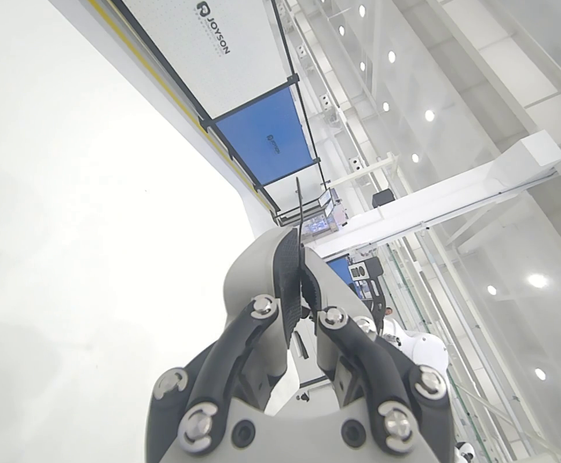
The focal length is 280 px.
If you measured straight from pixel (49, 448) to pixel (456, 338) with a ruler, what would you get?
It's about 640.0 cm.

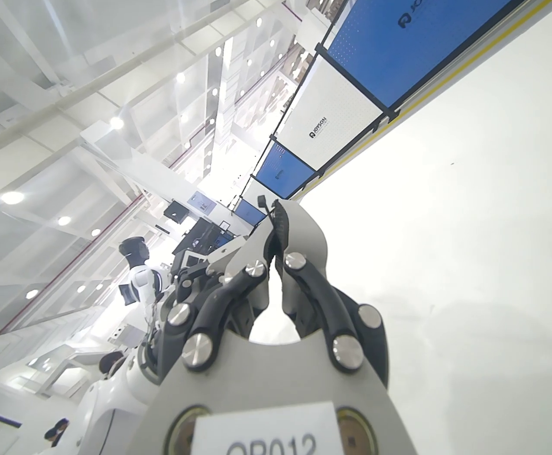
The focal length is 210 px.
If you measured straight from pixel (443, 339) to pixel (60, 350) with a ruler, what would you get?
It's about 809.7 cm.

